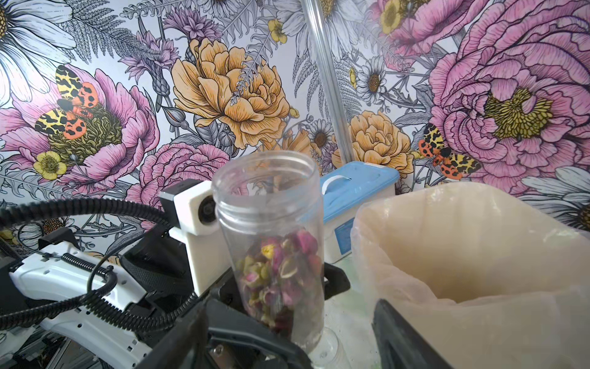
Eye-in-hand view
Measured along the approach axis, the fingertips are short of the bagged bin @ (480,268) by 0.195 m.
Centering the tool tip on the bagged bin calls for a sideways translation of 0.316 m right.
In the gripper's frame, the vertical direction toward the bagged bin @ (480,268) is down.
